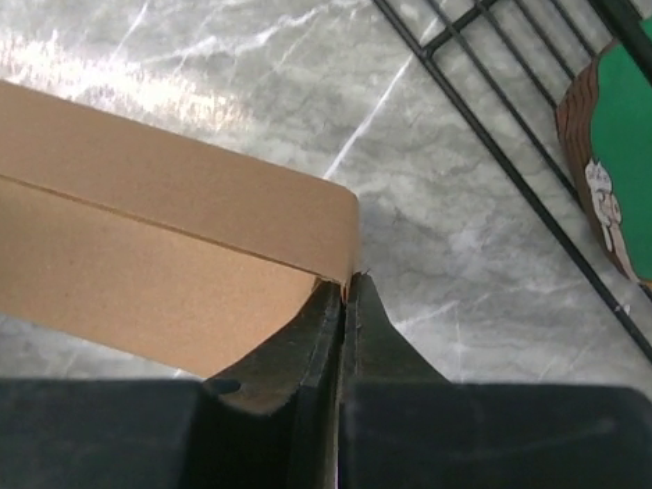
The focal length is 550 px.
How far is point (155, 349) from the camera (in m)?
0.16
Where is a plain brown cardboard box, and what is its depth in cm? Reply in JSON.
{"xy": [110, 229], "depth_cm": 14.7}
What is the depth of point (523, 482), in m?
0.03
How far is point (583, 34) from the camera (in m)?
0.25
